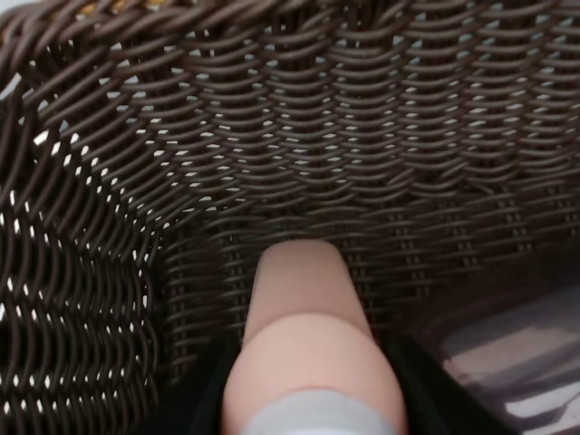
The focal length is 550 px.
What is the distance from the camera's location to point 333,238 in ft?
0.70

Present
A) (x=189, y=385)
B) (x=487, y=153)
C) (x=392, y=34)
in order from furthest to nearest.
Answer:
1. (x=487, y=153)
2. (x=392, y=34)
3. (x=189, y=385)

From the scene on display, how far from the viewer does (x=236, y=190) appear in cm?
21.2

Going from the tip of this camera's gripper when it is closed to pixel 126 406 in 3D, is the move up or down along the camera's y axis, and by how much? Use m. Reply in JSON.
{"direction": "down", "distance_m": 0.030}

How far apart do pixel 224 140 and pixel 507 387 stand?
0.378 feet

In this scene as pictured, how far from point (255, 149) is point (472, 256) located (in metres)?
0.09

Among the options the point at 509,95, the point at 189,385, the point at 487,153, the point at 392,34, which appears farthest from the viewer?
the point at 487,153

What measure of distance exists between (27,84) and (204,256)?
9.0cm

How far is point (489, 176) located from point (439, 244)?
0.03 metres

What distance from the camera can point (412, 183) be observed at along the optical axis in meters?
0.21

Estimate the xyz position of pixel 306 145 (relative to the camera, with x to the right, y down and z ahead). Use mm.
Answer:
(4, -27, 193)

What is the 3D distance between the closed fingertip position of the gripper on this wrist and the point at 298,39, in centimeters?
8.6

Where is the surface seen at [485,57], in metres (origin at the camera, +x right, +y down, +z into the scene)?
(0.058, -0.050, 0.170)

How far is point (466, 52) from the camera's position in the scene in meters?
0.17

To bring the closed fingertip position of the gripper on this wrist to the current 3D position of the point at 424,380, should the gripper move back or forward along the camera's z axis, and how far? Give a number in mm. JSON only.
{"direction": "back", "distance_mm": 27}

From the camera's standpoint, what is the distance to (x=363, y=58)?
16.2 centimetres

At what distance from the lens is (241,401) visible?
3.49 inches

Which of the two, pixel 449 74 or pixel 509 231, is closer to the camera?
pixel 449 74

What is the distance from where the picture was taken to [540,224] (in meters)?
0.21

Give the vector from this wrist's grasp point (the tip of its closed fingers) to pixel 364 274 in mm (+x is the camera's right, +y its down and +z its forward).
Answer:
(23, -10, 84)

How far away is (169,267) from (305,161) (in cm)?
6.8

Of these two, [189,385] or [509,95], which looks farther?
[509,95]

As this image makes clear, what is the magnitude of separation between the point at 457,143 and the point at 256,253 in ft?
0.28

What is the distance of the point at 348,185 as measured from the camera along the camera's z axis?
0.21 metres

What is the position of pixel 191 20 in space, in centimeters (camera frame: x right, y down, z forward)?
(-2.7, -5.3, 14.6)

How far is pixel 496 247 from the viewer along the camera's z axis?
0.675ft

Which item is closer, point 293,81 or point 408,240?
point 293,81
